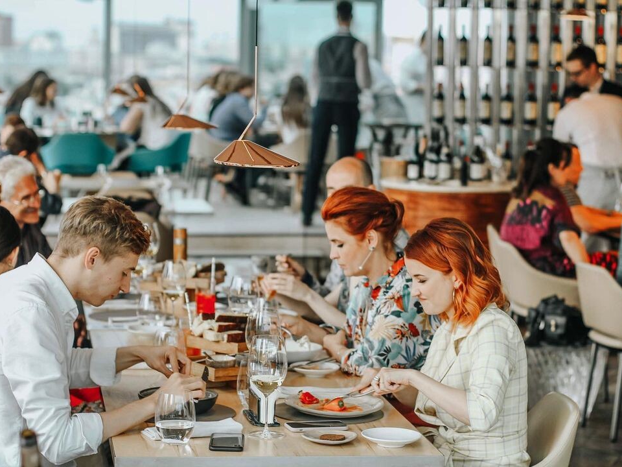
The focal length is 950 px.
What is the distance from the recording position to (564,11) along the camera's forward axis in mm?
7731

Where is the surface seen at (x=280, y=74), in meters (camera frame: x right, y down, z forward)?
(-0.43, -2.22, 13.28)

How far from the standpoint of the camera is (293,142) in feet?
32.1

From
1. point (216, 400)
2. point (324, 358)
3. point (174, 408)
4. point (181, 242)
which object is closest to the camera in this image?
point (174, 408)

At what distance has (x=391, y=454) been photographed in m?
2.12

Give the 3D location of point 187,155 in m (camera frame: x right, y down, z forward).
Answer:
(-1.38, -0.87, 10.56)

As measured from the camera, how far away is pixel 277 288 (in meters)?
3.51

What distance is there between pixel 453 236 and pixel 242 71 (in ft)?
41.6

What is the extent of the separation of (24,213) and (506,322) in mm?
2482

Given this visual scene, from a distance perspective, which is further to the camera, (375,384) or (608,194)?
(608,194)

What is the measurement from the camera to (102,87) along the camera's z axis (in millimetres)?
15136

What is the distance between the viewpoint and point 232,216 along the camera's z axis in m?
10.5

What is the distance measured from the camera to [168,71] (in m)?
15.3

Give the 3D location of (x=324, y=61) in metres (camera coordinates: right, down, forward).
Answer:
(0.11, -1.47, 8.07)

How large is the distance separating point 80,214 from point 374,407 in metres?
0.89

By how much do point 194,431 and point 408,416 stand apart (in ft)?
2.57

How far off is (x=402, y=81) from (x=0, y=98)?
7.32 m

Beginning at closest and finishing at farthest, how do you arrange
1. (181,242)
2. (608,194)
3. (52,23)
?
(181,242)
(608,194)
(52,23)

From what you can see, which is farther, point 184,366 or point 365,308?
point 365,308

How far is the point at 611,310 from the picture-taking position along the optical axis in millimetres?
4531

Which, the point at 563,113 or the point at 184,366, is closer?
the point at 184,366

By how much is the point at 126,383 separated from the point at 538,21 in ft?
20.4

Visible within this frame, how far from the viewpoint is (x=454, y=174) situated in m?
7.41
